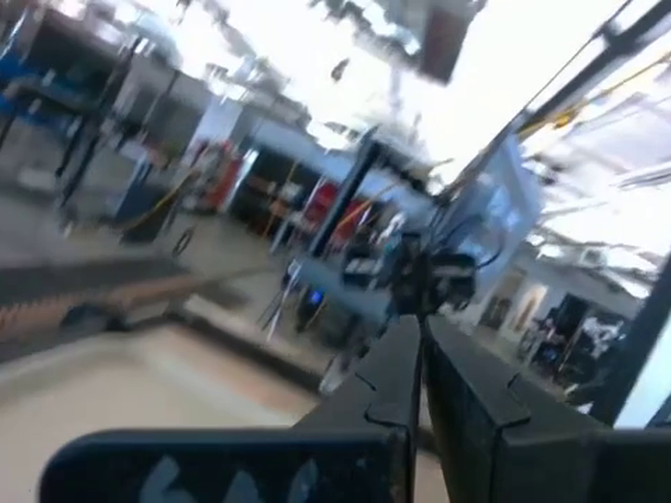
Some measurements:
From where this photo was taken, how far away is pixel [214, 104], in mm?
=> Roughly 4968mm from the viewpoint.
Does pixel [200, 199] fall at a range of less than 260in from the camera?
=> yes
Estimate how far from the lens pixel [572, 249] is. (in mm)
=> Depth: 4625mm.
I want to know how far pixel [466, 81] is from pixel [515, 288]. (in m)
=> Around 2.226m.
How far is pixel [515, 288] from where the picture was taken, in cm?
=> 477.8cm.
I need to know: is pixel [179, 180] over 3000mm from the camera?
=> yes
